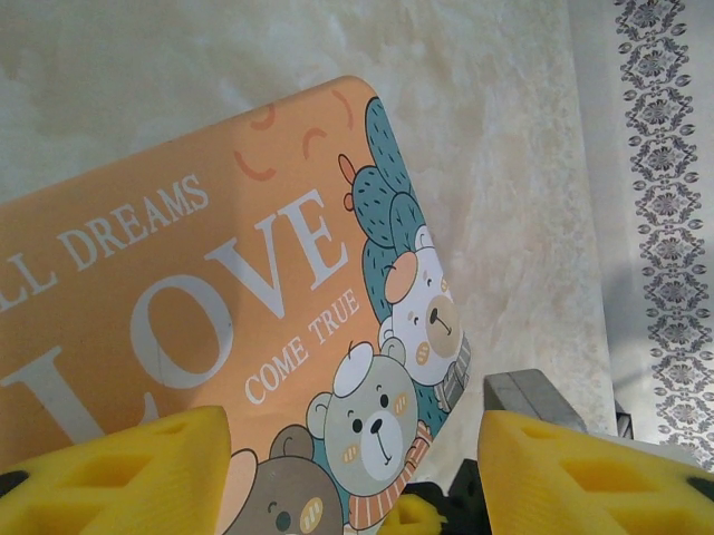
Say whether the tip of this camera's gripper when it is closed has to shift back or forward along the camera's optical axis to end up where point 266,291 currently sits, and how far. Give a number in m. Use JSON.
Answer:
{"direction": "forward", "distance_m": 0.018}

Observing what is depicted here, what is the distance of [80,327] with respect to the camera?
3.23 inches

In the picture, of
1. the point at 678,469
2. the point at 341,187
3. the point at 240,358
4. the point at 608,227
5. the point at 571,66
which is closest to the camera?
the point at 678,469

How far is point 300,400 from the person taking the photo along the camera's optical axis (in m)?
0.116

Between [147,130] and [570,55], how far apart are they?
0.551m

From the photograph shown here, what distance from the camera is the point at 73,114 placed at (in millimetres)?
146

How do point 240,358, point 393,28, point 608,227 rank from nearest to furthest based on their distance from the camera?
point 240,358, point 393,28, point 608,227

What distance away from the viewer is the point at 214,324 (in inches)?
3.98

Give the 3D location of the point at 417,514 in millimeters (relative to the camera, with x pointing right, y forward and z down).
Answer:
(29, 184, 103)

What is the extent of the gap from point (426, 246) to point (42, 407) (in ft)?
0.408

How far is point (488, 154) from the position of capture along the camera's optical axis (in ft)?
1.192

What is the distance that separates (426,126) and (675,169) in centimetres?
44.8

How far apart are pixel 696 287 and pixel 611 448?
0.645 meters

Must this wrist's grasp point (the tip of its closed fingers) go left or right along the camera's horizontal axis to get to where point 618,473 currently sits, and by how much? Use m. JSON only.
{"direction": "right", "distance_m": 0.042}

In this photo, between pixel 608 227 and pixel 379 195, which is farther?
pixel 608 227

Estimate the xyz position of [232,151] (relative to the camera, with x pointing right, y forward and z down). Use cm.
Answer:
(-2.9, 10.9, -3.0)

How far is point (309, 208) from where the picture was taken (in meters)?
0.124

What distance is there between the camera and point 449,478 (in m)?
0.301

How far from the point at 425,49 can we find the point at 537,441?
29.3cm

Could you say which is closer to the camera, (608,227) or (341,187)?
(341,187)

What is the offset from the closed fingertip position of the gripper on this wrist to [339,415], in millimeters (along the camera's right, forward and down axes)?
(-4, 32, 7)

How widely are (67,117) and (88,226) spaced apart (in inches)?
3.37

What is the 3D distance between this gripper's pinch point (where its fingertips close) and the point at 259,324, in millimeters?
35

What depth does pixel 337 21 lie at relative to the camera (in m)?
0.240

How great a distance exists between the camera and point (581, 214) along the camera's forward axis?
1.759ft

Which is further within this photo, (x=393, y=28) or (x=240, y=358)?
(x=393, y=28)

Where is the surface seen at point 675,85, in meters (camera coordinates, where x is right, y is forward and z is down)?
(0.403, 0.536, -0.230)
